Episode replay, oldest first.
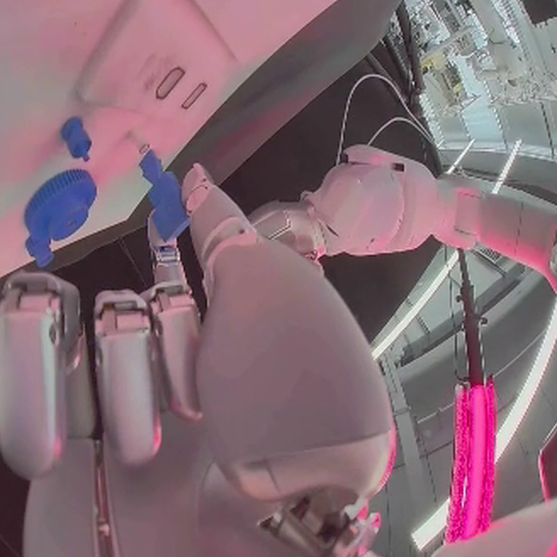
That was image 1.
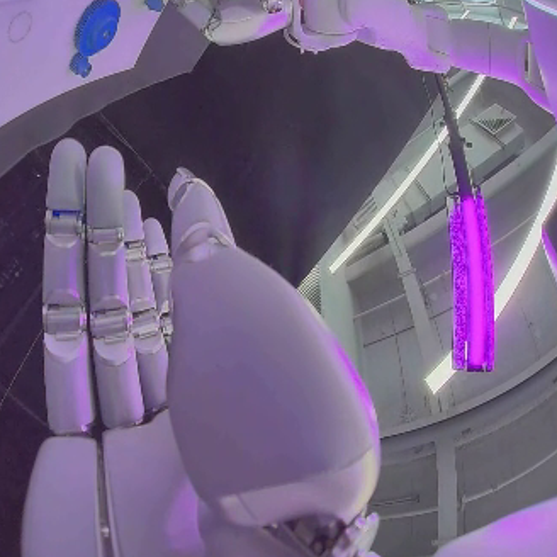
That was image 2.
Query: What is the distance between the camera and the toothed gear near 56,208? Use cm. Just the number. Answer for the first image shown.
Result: 10.0
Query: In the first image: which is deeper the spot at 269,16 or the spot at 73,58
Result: spot at 269,16
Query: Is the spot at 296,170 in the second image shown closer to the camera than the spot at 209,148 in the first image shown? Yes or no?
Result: no
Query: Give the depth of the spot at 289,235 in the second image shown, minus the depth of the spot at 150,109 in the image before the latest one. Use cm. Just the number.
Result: 125.1
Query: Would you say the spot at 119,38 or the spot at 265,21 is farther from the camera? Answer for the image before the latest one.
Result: spot at 265,21
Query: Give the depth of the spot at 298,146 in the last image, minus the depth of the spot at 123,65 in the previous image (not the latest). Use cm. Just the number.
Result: 107.3
